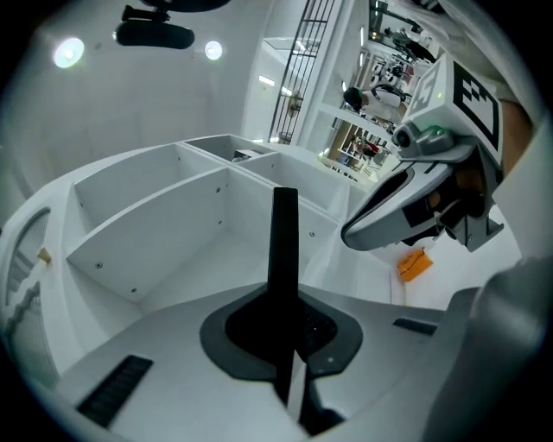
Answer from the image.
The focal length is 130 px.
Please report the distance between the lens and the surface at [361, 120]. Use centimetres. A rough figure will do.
265 cm
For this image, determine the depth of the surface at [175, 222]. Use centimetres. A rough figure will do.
26 cm
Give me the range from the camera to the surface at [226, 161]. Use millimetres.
357 mm
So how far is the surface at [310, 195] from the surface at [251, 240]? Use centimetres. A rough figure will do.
32 cm
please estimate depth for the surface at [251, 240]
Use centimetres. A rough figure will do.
45 cm
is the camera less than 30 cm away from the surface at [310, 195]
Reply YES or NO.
NO
